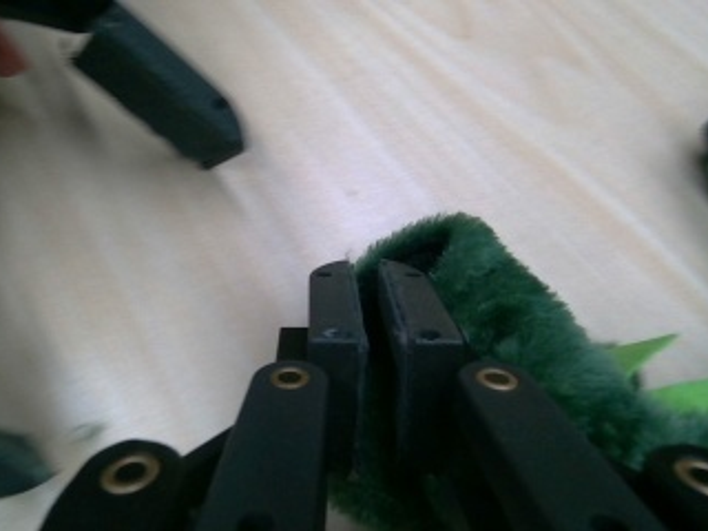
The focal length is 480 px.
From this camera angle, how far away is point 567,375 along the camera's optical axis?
0.083 m

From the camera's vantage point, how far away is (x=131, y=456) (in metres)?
0.054

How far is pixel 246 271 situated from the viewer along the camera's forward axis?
0.394 ft

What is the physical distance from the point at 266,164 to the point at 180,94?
0.105 feet

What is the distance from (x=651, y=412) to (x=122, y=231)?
120mm

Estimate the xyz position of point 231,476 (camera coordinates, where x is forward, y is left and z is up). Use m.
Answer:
(0.049, 0.013, -0.022)

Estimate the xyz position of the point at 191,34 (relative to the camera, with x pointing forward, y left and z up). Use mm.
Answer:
(153, 53, 76)

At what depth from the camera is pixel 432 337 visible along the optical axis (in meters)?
0.074

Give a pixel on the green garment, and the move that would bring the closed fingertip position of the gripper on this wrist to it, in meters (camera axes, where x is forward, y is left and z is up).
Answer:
[512,310], offset (-0.022, -0.029, -0.002)

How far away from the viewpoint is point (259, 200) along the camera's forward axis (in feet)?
0.423

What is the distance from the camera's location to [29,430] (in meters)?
0.101

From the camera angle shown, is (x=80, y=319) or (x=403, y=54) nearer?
(x=80, y=319)

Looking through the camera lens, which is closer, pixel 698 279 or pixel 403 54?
pixel 698 279

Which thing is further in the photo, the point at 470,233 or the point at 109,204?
the point at 109,204

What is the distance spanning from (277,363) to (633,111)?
13.8 centimetres

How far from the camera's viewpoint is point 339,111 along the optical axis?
5.63 inches

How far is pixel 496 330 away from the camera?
0.297 ft

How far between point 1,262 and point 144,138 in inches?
2.00
